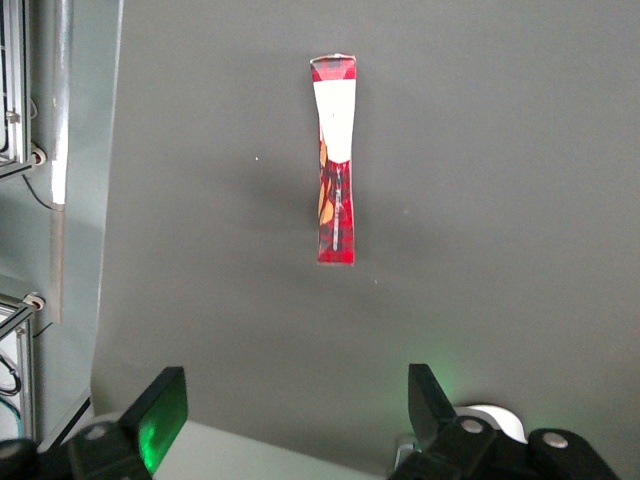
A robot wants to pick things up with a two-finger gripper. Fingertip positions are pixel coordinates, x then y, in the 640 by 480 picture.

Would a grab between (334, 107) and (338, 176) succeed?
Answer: No

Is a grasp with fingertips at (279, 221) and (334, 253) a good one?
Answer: No

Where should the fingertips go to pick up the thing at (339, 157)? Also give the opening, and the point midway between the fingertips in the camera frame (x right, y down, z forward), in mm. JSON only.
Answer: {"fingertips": [[312, 165], [360, 165]], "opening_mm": 51, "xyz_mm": [14, -85, 413]}

